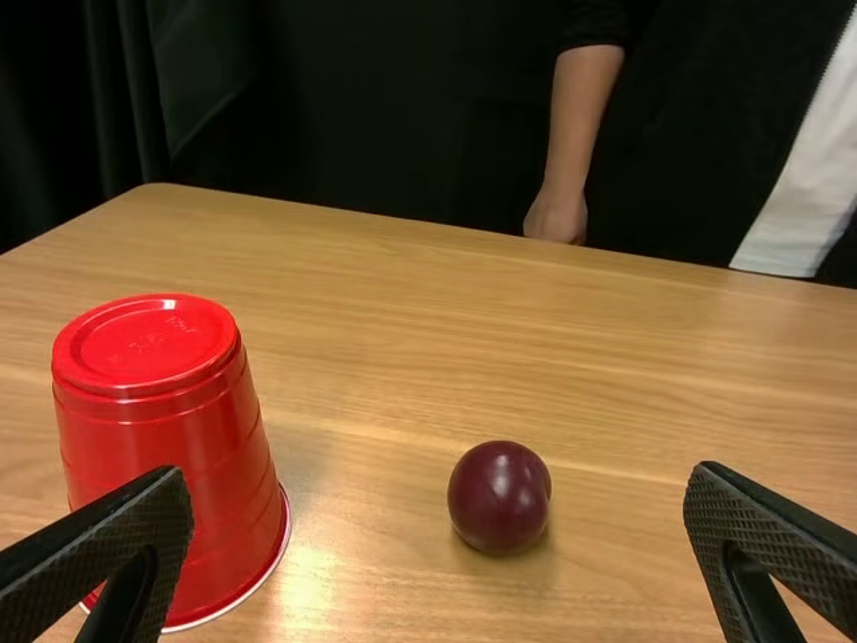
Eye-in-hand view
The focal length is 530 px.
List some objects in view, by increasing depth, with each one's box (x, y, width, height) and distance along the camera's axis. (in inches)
- red plastic cup: [52, 295, 239, 336]; 6.7 in
- dark purple ball: [447, 441, 105, 115]; 9.4 in

